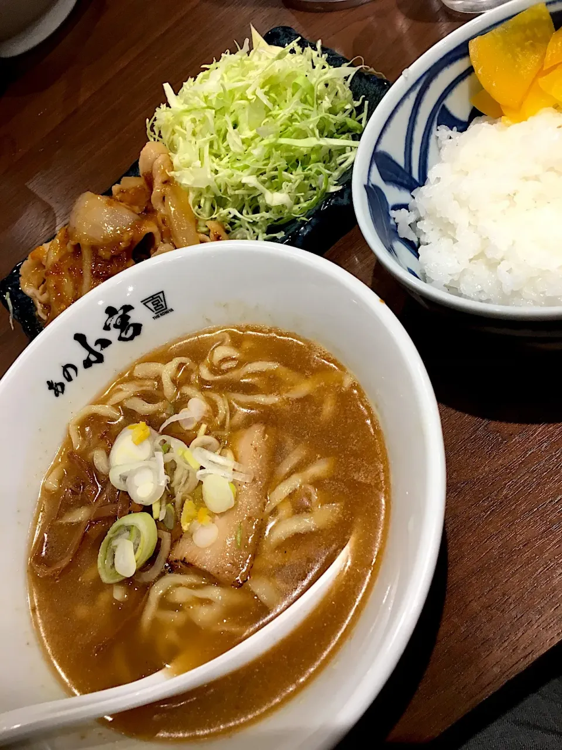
Looking through the camera, the noodle near (304, 524) is about 12.4 inches away.
The z-distance from the camera to the sliced green onion near (122, 551) is 12.5 inches.
As the crow flies, the sliced green onion near (122, 551) to the shredded cabbage near (261, 136) is 9.3 inches.
